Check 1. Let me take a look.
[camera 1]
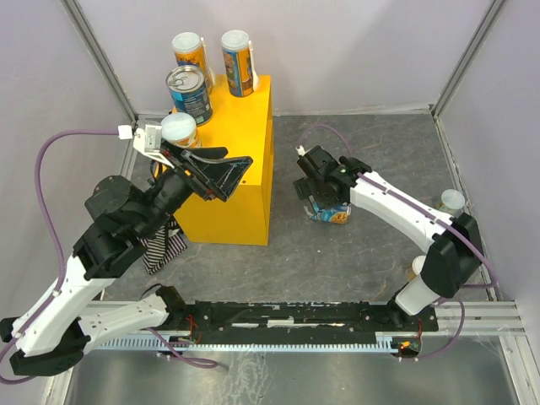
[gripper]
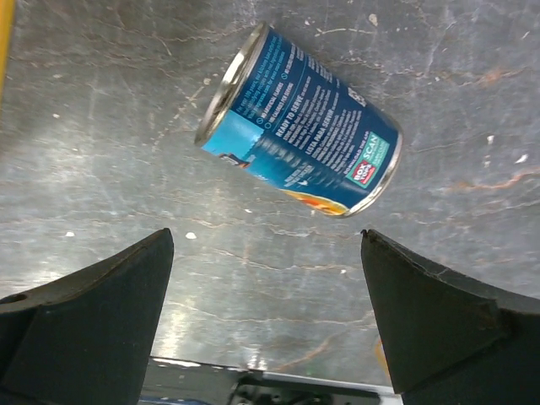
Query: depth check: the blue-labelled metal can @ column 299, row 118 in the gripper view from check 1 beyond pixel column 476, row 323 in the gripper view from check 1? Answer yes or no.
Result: Yes.
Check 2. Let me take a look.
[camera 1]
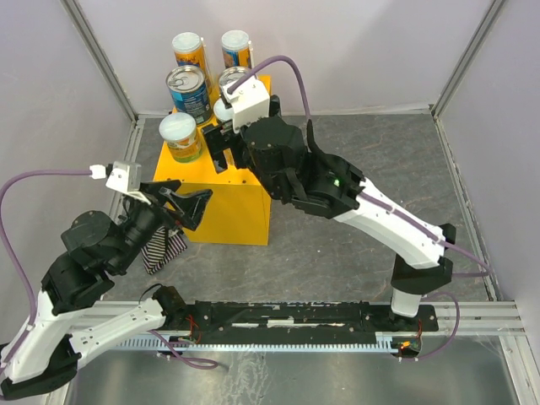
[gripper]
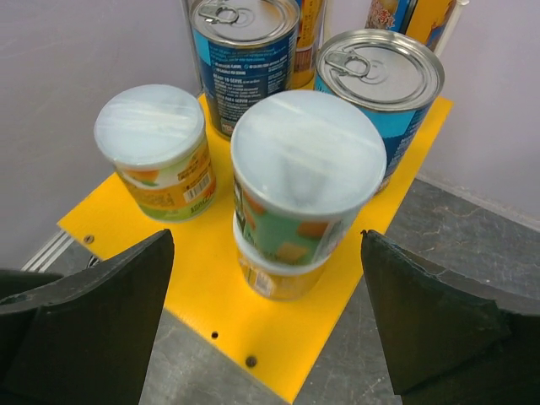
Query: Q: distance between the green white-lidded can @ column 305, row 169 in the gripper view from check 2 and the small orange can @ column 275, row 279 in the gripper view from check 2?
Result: 3.7 inches.
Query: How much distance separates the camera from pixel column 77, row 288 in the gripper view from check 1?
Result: 3.3 inches.
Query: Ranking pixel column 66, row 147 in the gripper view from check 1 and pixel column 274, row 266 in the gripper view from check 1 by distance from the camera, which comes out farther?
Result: Pixel column 274, row 266 in the gripper view from check 1.
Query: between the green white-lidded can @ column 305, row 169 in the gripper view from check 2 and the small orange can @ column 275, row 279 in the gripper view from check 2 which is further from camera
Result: The small orange can.
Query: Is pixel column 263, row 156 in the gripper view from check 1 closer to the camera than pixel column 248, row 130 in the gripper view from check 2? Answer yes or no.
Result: No.
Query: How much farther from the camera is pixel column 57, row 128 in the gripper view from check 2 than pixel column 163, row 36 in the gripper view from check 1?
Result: 14.7 inches.
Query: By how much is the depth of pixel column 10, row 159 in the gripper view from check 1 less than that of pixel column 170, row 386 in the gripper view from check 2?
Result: 11.0 inches.
